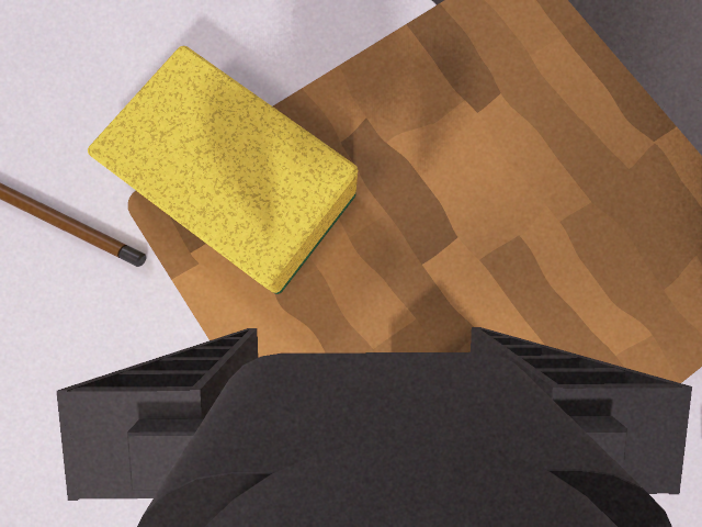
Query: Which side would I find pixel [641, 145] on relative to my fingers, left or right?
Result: right
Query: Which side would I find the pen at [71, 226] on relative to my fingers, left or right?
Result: left
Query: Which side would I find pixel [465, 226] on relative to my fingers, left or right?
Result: right
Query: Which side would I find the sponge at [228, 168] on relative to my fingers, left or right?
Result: left
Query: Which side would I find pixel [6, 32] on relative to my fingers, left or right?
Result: left
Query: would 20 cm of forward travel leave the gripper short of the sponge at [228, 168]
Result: no
